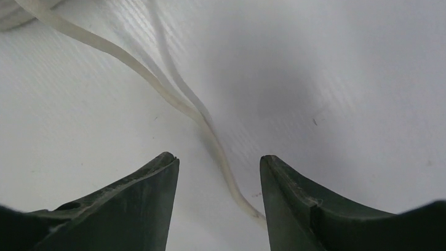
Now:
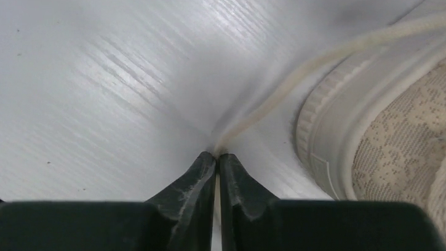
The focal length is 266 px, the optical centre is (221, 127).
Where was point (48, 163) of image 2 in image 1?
out of view
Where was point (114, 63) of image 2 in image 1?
out of view
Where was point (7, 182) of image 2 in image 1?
out of view
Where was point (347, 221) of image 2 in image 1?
on the gripper
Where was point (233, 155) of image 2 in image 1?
on the gripper
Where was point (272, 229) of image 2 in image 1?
on the gripper
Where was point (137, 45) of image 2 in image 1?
out of view
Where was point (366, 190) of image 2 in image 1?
out of view
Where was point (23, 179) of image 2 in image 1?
out of view
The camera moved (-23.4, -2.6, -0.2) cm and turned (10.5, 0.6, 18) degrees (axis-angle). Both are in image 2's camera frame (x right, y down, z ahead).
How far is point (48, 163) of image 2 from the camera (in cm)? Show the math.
In image 1: out of view, so can't triangulate
Estimated depth: about 14.5 cm
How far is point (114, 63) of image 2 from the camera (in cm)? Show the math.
In image 1: out of view, so can't triangulate
Estimated depth: about 13.3 cm
